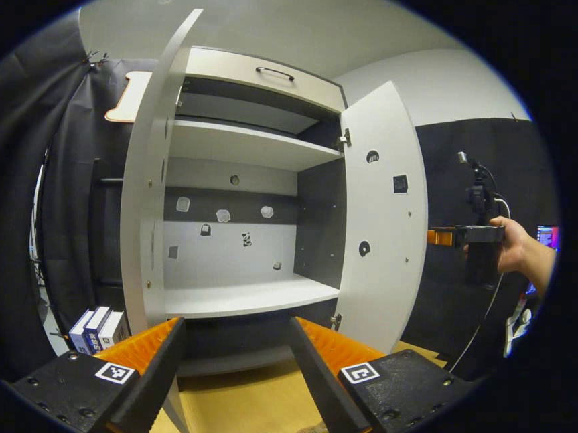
how far behind the spot at pixel <173, 316>, depth-wise, is the spot at pixel <203, 306>? Roughly 6.7 cm
The spot at pixel <327, 128> is how far from the camera? Roughly 64.3 cm
Tell me how far it is between the spot at pixel <327, 128> and the spot at pixel <177, 254>. Roughly 65.3 cm
